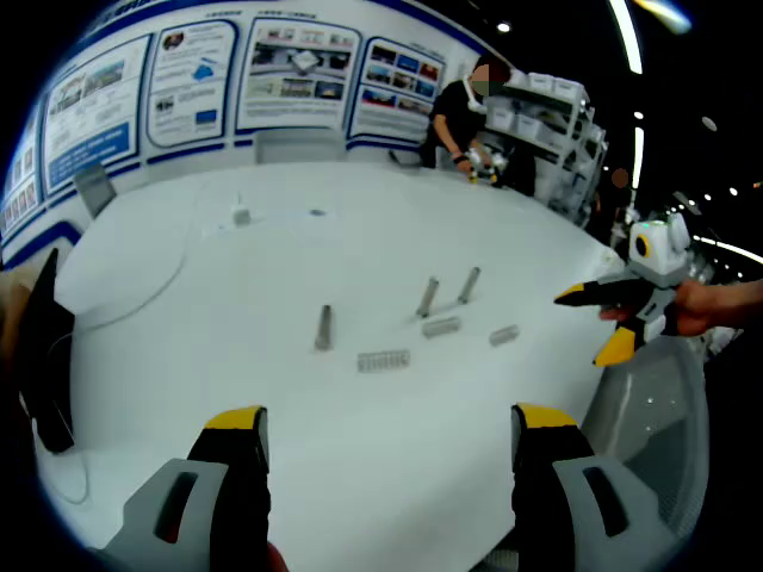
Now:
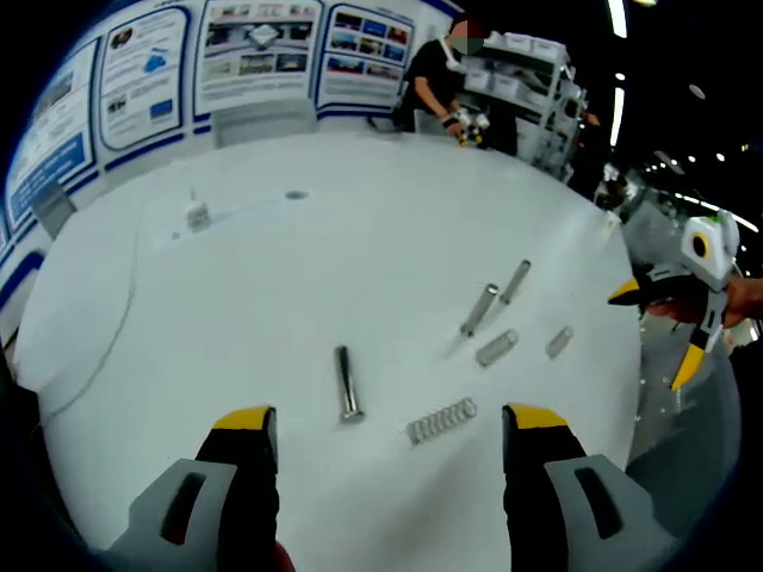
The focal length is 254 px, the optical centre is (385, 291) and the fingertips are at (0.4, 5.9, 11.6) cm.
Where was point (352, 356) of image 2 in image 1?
[333, 313]
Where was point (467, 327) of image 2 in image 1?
[421, 310]
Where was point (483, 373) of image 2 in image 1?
[426, 342]
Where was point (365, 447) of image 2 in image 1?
[327, 365]
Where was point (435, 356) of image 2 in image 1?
[391, 324]
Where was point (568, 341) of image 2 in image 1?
[514, 337]
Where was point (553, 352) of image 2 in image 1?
[495, 341]
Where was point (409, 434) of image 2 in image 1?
[359, 363]
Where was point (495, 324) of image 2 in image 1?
[446, 313]
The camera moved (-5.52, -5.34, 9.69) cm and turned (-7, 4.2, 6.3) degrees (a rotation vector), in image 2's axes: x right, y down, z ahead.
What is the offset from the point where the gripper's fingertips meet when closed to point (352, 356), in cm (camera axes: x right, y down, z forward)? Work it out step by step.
Match in image 1: (333, 313)
Lens distortion: small
Without the rotation = (333, 313) rotated by (7, -4.2, -6.3) degrees = (315, 289)
Shift in y = 289 - 356 = -67 px
Pixels from centre = 289 - 291 = -2 px
Depth = (focal length * move down - pixels from centre * move ahead) / shift = (254 * (-5.34) - (-2) * 9.69) / (-67) = (-1356.36 - (-19.38)) / (-67) = -1336.98 / (-67) = 20.0 cm
Right of the camera ~ -2.7 cm
Down from the camera ~ 5.3 cm
From the fingertips = (right, down, depth) - fingertips = (-2.7, 5.3, 20.0) - (0.4, 5.9, 11.6) = (-3.1, -0.6, 8.4) cm
Between the fingers? no
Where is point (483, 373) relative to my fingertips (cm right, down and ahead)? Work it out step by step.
Match in image 1: (426, 342)
Lens distortion: too large to triangulate
Estimated depth ~ 20.2 cm
Right of the camera ~ 8.5 cm
Down from the camera ~ 7.2 cm
From the fingertips = (right, down, depth) - fingertips = (8.5, 7.2, 20.2) - (0.4, 5.9, 11.6) = (8.1, 1.3, 8.6) cm
Between the fingers? no
